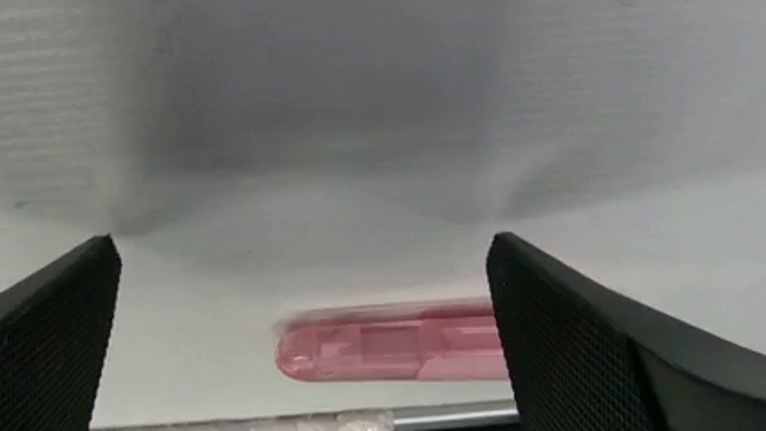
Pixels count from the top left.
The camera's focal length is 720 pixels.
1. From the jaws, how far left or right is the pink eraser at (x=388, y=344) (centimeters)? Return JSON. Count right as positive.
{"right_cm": 2.1}
